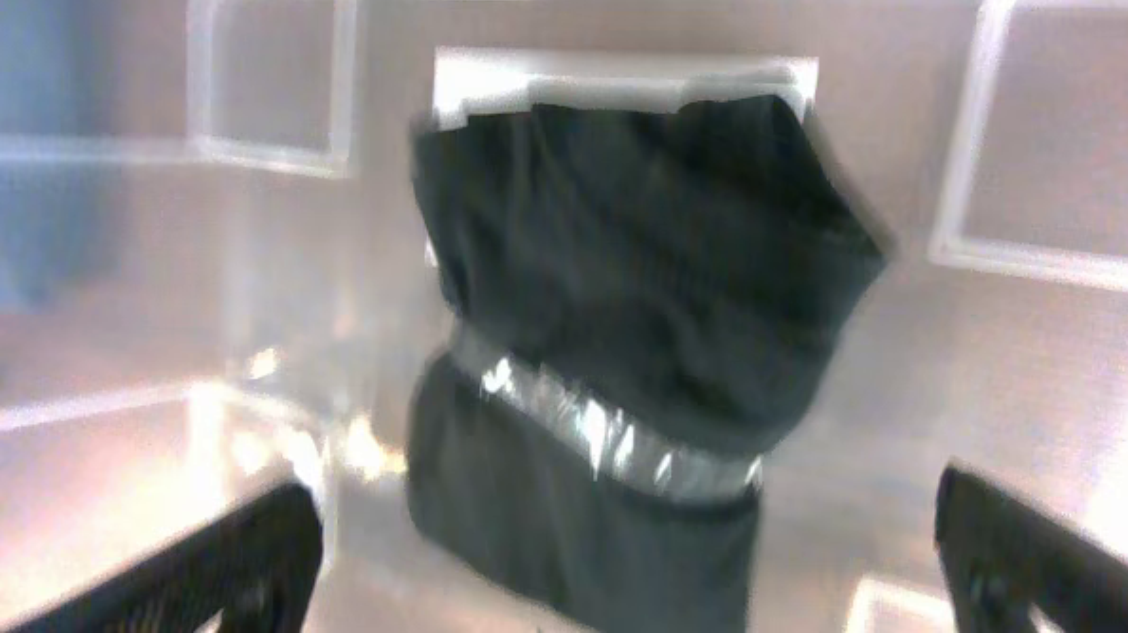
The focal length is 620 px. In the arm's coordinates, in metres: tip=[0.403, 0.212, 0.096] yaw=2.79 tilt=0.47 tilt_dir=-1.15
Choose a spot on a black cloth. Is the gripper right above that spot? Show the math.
Black cloth: pixel (658, 256)
Going straight down, the gripper lands at: (688, 402)
Offset right in the picture ≈ -0.008 m
Offset up in the picture ≈ 0.037 m
Picture right, in the arm's axes = (cos(yaw), sin(yaw)) = (cos(2.79), sin(2.79)) = (-0.939, 0.344)
Picture up, in the arm's axes = (-sin(yaw), cos(yaw)) = (-0.344, -0.939)
Move = offset right · picture right + offset up · picture up = -0.008 · (-0.939, 0.344) + 0.037 · (-0.344, -0.939) = (-0.005, -0.037) m
Goal = tip + move = (0.403, 0.212) + (-0.005, -0.037) = (0.398, 0.175) m
Length of the move = √((-0.005)² + (-0.037)²) = 0.037 m
Lined up (within 0.02 m)? 0.037 ≥ 0.02, so no
